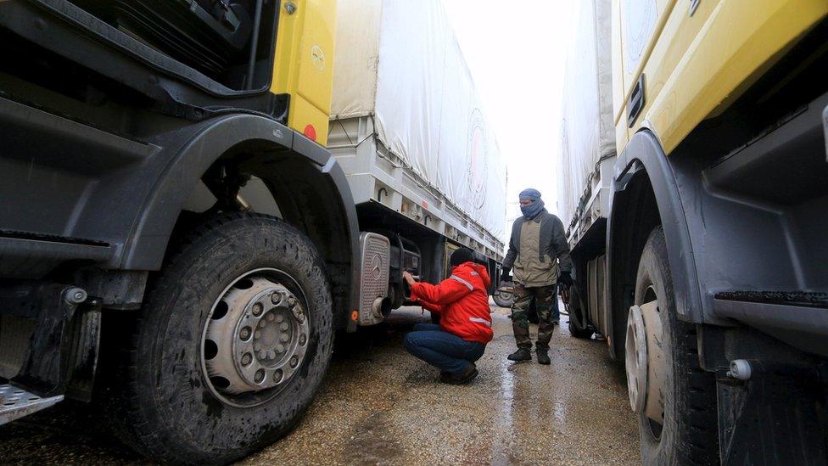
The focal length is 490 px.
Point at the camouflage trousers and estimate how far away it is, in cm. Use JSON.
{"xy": [543, 314], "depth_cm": 481.5}
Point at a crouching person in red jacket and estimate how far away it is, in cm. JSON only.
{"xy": [455, 319], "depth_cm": 379.4}
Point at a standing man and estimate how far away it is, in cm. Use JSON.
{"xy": [536, 273], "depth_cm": 480.3}
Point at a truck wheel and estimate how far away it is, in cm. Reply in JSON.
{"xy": [226, 342], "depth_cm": 218.1}
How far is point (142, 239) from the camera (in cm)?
187.0
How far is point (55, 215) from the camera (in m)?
1.831
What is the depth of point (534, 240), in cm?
490.2
